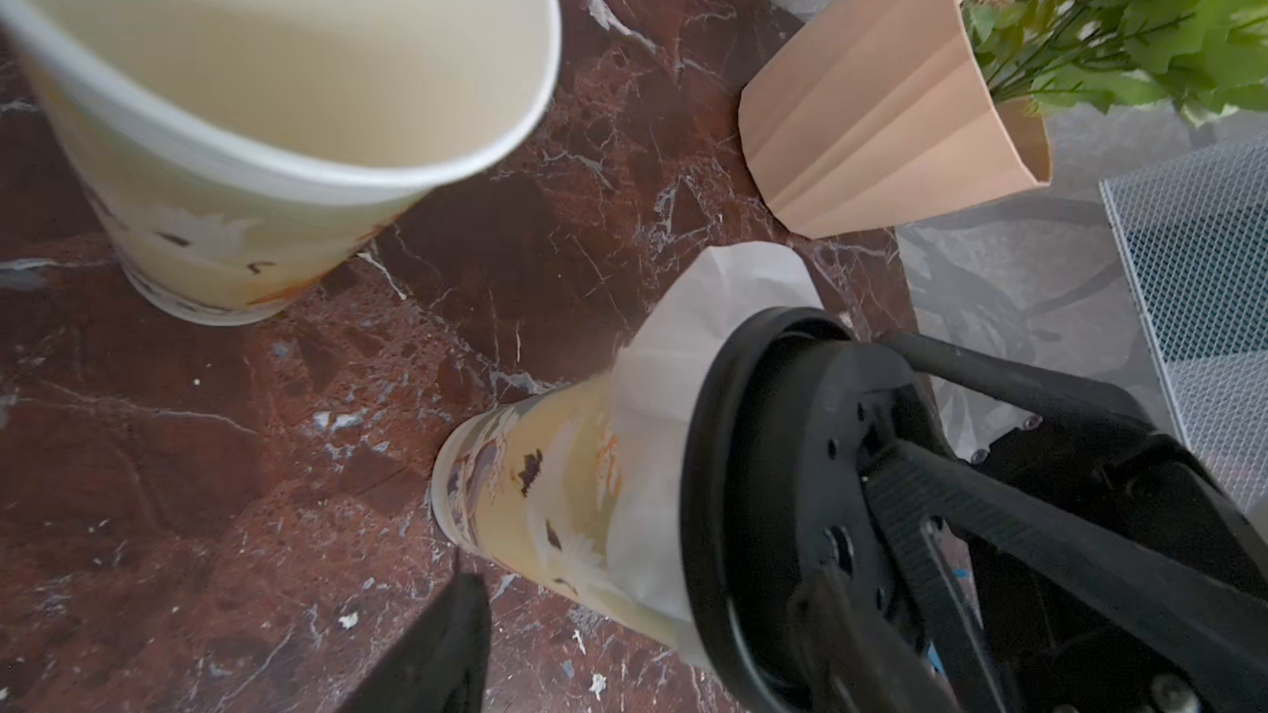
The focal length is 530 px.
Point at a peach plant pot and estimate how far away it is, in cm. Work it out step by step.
Position in the image: (878, 135)
Endpoints: (742, 143), (974, 55)
Apparent size = √((974 - 742)² + (143 - 55)²) = 248 px
Real size ≈ 17.6 cm
Depth = focal length · real size / apparent size = 530 · 17.6 / 248 = 37.6 cm
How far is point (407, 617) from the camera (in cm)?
21.9
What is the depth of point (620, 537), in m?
0.118
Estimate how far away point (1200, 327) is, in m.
0.446
